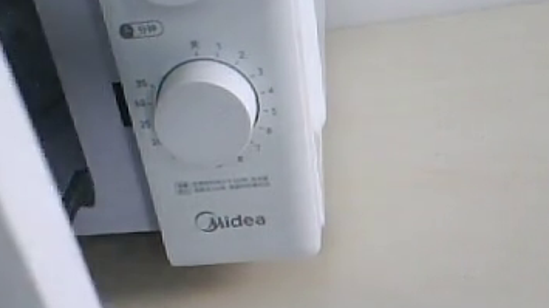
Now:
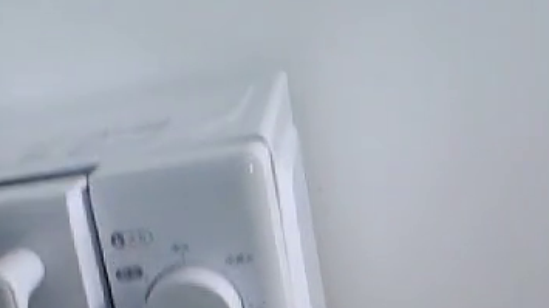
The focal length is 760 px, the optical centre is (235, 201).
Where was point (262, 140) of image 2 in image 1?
out of view
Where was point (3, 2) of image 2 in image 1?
out of view
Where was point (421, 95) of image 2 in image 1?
out of view
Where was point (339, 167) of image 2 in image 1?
out of view
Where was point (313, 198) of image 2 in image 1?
out of view
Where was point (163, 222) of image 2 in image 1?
out of view
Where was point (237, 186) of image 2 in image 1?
out of view
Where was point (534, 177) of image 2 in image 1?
out of view
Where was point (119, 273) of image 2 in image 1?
out of view
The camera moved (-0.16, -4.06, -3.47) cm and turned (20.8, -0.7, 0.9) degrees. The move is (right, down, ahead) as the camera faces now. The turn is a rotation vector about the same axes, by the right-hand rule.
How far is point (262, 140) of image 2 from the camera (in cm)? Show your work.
Same point in image 1: out of view, so can't triangulate
Depth by eye ≈ 35.4 cm
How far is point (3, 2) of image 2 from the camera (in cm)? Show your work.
Same point in image 1: out of view, so can't triangulate
Depth by eye ≈ 61.8 cm
